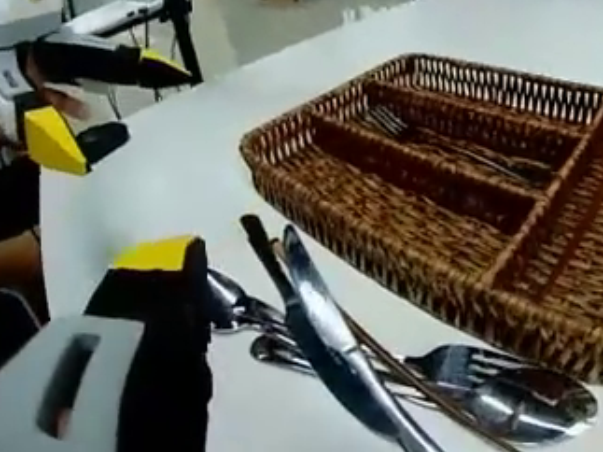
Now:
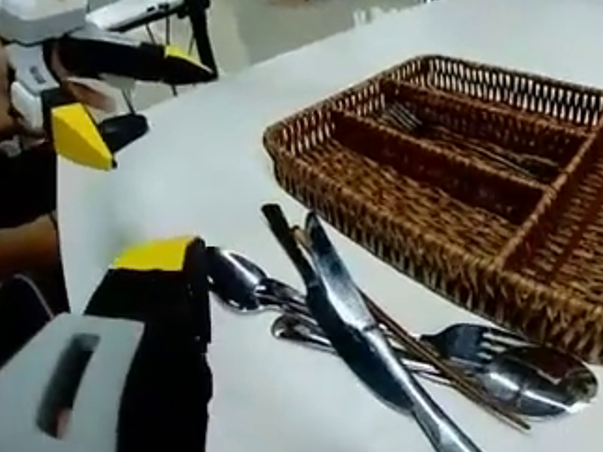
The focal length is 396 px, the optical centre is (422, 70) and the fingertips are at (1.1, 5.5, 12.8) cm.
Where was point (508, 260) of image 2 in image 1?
[498, 276]
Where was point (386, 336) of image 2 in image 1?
[368, 357]
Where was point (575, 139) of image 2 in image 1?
[569, 139]
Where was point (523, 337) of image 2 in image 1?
[516, 357]
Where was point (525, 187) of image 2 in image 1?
[516, 195]
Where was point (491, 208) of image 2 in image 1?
[481, 216]
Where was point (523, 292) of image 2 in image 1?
[514, 311]
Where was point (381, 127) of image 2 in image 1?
[362, 132]
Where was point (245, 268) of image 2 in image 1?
[222, 285]
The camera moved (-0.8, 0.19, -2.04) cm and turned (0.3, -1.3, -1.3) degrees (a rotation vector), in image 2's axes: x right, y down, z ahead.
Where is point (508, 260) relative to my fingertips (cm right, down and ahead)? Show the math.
Same point in image 1: (498, 276)
Lens distortion: too large to triangulate
Depth by eye ≈ 20.8 cm
Right of the camera ≈ 5.0 cm
Down from the camera ≈ 11.1 cm
Offset = (right, down, depth) − fingertips = (5.0, 11.1, 20.8) − (1.1, 5.5, 12.8) = (3.9, 5.6, 8.0) cm
Would the fingertips close on that exact spot? no
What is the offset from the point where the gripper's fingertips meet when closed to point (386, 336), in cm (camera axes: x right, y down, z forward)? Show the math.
Same point in image 1: (368, 357)
Lens distortion: too large to triangulate
Depth by eye ≈ 20.0 cm
Right of the camera ≈ -2.2 cm
Down from the camera ≈ 16.1 cm
Offset = (right, down, depth) − fingertips = (-2.2, 16.1, 20.0) − (1.1, 5.5, 12.8) = (-3.3, 10.6, 7.2) cm
Would the fingertips close on that exact spot? no
